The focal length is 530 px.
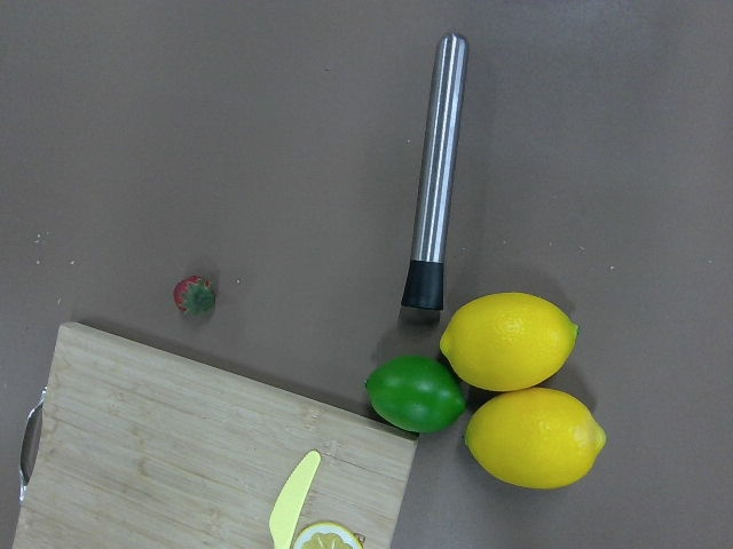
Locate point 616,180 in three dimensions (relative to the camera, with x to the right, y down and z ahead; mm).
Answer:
(180, -67, 383)

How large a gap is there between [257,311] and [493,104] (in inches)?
9.89

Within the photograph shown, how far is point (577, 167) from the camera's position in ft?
1.275

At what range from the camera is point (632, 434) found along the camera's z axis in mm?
380

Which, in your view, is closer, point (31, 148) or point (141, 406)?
point (141, 406)

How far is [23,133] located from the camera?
0.500 meters

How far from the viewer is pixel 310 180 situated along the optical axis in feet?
1.426

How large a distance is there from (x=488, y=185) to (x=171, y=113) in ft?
0.922

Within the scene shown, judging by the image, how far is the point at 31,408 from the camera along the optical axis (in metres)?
0.496

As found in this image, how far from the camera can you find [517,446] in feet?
1.114

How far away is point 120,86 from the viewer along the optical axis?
0.476 m

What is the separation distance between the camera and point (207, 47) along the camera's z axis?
0.457m

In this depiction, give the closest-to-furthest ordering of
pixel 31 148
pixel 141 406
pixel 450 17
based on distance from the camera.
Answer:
pixel 450 17
pixel 141 406
pixel 31 148

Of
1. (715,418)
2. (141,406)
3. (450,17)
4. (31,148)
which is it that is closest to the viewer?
(715,418)

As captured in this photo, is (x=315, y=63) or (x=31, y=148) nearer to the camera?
(x=315, y=63)

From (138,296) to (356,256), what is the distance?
0.668 ft

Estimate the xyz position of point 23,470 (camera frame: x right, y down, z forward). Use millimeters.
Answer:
(-324, 186, 496)

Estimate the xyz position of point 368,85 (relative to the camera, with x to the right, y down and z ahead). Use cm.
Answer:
(0.0, -15.0, 42.4)

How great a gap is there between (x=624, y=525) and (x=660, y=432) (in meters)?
0.072

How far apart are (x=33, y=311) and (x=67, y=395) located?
90 mm

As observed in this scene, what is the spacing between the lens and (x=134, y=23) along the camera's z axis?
47.3cm

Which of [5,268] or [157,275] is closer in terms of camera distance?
[157,275]

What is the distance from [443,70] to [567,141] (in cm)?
10.5
